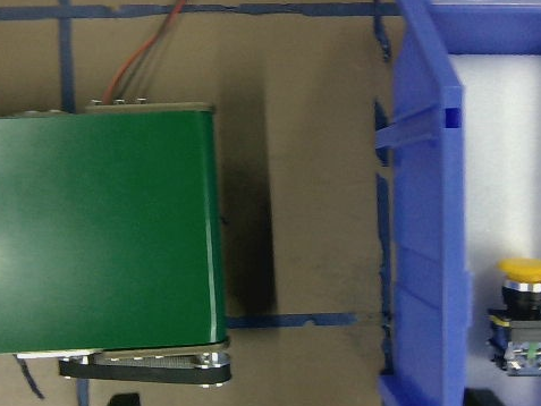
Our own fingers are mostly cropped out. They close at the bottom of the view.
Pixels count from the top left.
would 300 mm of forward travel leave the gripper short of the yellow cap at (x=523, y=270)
no

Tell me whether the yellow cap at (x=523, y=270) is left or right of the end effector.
The answer is right.

